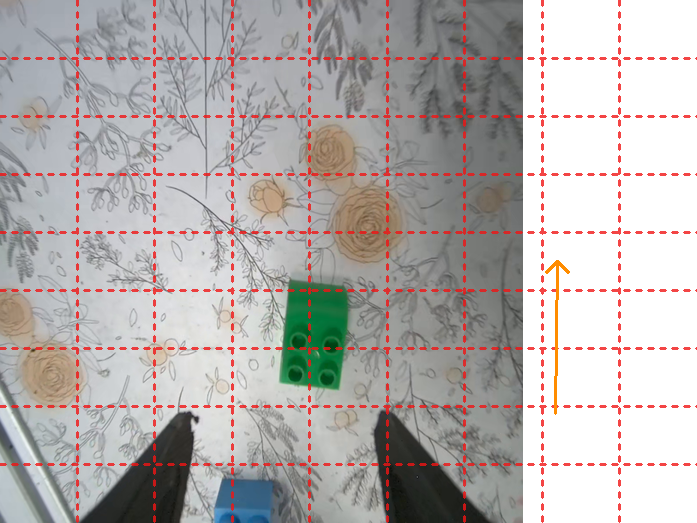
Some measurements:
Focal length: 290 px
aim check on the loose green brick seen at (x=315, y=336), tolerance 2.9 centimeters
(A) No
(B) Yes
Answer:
B
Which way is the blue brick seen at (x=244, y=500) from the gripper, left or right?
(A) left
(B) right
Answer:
A
